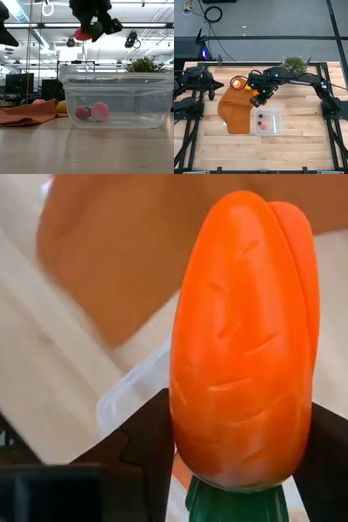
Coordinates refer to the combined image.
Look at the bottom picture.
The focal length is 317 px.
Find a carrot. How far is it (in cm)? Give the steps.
Position in the image: (242, 339)
Edge pixels: (171, 350), (315, 363)
Apparent span = √((315 - 171)² + (363 - 350)²) = 145 px
True span ≈ 3.2 cm
Depth = focal length · true span / apparent span = 317 · 3.2 / 145 = 7.0 cm
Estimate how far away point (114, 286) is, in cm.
31.8
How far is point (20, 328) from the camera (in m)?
0.375
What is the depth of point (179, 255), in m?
0.290
